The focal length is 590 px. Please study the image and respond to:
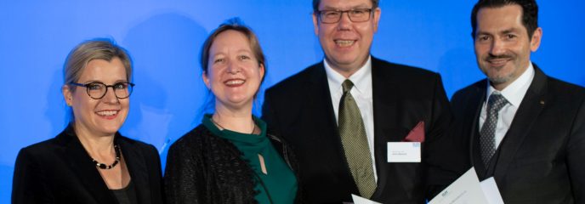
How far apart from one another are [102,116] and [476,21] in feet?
6.93

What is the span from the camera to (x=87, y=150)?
8.18ft

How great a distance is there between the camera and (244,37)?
8.63ft

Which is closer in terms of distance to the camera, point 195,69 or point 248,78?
point 248,78

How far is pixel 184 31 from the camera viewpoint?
3.36 m

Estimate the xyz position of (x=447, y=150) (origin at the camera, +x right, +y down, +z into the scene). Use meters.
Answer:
(0.77, 0.24, 2.91)

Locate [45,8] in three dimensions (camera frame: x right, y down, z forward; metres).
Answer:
(-1.31, -0.50, 3.12)

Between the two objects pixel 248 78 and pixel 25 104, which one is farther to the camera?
pixel 25 104

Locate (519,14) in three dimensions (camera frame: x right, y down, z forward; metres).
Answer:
(1.25, -0.48, 3.22)

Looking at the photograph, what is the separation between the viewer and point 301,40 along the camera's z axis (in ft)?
12.1

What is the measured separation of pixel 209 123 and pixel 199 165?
0.21 meters

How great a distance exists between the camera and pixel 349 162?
280 cm

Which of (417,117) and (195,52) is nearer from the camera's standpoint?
(417,117)

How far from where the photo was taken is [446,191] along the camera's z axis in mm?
2510

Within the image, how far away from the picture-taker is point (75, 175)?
232cm

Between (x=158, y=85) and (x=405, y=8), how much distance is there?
1.70 m

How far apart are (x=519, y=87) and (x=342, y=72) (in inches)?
39.8

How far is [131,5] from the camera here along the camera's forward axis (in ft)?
10.7

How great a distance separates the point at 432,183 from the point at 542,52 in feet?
6.00

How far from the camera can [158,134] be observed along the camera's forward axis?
10.9 feet

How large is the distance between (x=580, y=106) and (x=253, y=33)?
1723 millimetres
